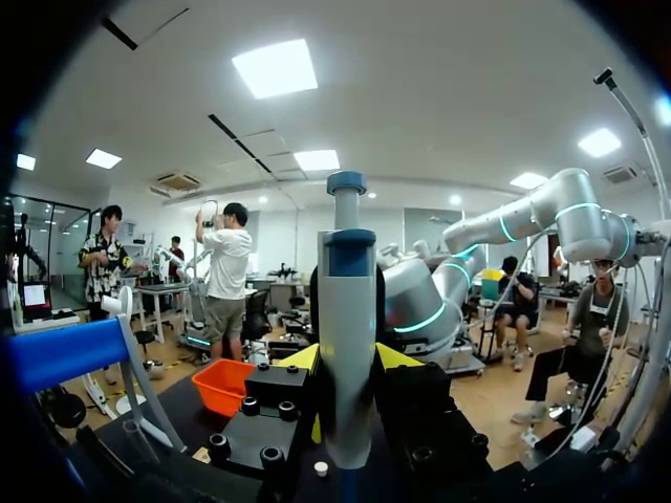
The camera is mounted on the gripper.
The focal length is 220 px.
the spot at 451,304 or the spot at 233,148 nearer camera ... the spot at 451,304
camera depth of the spot at 513,184 ... 3.25 m
the spot at 332,137 depth value ... 2.44 m
camera distance the spot at 373,130 minus the spot at 483,400 ... 0.92 m
distance the spot at 451,304 to the spot at 373,130 ... 2.49 m
est. distance the spot at 332,137 to the spot at 513,184 ... 3.52 m
